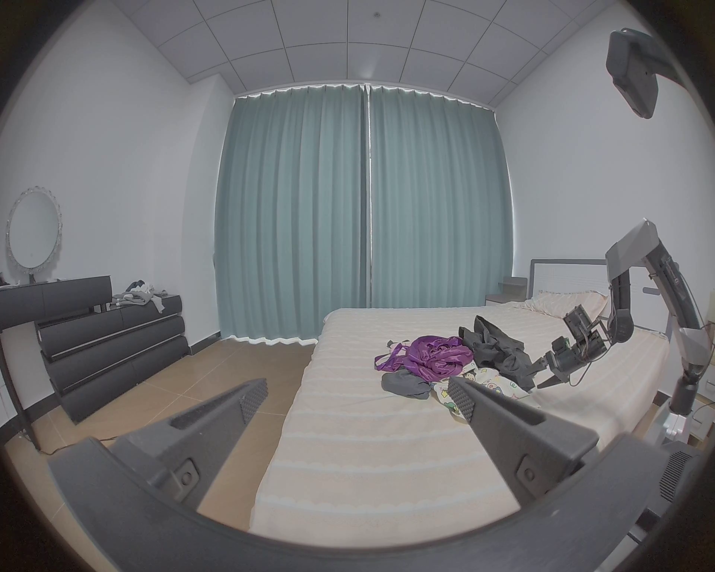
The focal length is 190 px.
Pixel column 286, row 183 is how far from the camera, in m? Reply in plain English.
Depth: 1.69 m.
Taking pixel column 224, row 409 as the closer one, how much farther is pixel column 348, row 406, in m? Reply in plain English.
Pixel column 348, row 406 sits 0.38 m further back.
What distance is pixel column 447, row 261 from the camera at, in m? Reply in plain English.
Around 1.81 m.
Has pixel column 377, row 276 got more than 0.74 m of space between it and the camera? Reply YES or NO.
YES
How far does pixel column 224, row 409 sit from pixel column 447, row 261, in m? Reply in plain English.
Straight line: 2.02 m.
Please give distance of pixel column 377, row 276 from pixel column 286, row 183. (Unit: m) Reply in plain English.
I'd say 1.27 m.
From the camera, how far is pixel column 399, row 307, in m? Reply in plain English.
I'd say 1.83 m.
